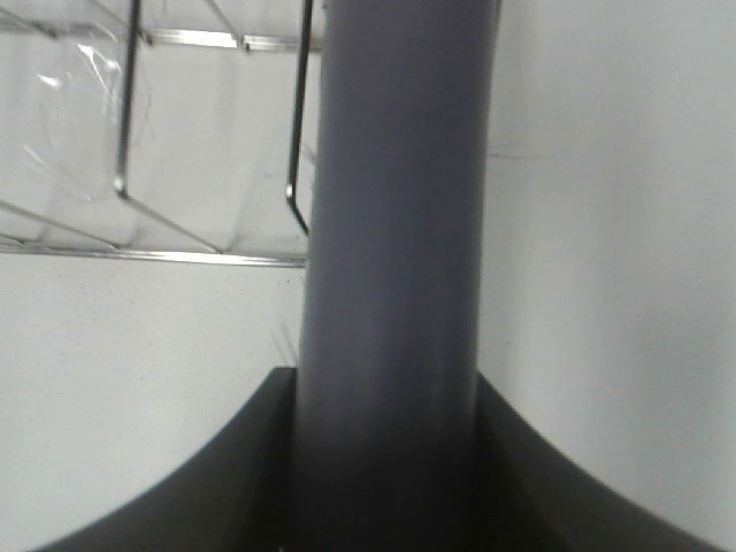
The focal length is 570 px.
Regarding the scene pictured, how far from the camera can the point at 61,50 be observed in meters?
0.232

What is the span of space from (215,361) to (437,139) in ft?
0.559

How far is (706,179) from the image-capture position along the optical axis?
23.7 centimetres

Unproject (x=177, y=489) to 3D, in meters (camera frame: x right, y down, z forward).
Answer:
(-0.024, 0.029, 0.073)

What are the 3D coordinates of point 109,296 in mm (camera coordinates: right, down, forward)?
(-103, 16, 232)

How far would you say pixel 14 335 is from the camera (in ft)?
0.758

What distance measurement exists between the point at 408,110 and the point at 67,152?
0.629 feet

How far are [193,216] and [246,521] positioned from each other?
0.182m

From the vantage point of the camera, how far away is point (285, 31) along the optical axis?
234 mm

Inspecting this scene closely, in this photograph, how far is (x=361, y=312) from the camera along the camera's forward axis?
8.8 cm

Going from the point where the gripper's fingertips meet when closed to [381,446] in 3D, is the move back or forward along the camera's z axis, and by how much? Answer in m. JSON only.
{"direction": "back", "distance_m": 0.034}

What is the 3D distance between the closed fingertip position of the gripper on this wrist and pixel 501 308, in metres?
0.128

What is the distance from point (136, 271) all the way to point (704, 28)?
0.821 feet

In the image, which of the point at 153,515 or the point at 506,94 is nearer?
the point at 153,515

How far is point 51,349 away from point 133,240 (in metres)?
0.054

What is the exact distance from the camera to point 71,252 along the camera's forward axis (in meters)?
0.232

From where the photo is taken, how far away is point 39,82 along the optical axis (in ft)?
0.763

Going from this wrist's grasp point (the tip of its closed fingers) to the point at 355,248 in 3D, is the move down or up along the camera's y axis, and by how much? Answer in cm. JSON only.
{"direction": "up", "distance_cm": 3.2}

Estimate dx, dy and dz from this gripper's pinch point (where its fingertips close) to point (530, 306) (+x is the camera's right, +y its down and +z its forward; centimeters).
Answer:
(6.6, -1.1, 11.5)

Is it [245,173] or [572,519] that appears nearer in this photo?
[572,519]

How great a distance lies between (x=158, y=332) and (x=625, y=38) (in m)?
0.223

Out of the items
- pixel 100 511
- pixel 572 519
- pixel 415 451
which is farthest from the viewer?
pixel 100 511

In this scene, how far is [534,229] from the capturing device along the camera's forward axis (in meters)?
0.236

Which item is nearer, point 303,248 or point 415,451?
point 415,451

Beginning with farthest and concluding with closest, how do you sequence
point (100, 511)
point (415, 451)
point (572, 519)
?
1. point (100, 511)
2. point (415, 451)
3. point (572, 519)

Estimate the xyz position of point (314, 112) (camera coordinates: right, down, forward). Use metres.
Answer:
(-0.022, -0.059, 0.235)

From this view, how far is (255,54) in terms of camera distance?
23.5cm
